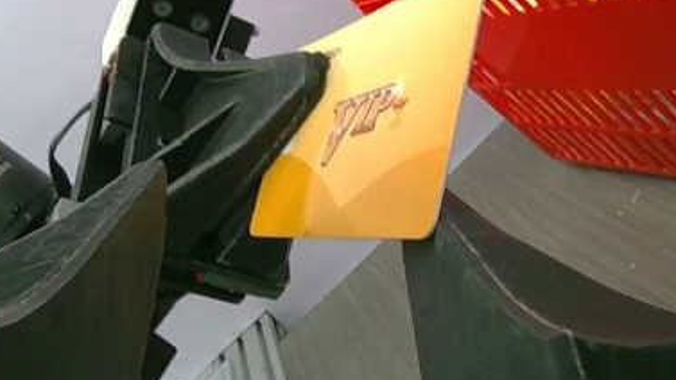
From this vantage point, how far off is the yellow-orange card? That's 14.3 centimeters.
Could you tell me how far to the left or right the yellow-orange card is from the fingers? Something like 1.6 centimeters to the right.
